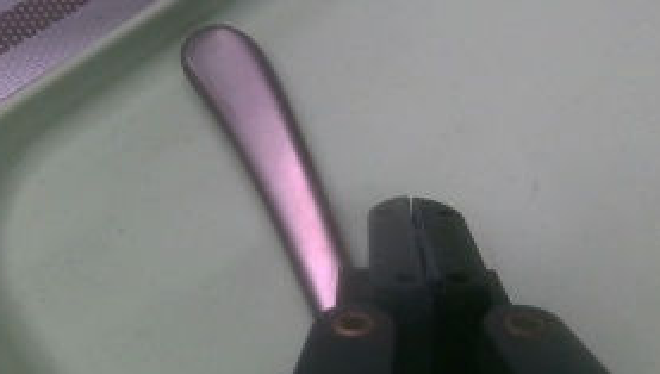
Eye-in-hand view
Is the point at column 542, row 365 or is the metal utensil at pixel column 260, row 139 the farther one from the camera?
The metal utensil at pixel column 260, row 139
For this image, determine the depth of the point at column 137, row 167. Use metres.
0.121 metres
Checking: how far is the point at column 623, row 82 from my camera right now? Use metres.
0.127 metres
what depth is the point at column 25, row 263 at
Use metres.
0.115 metres
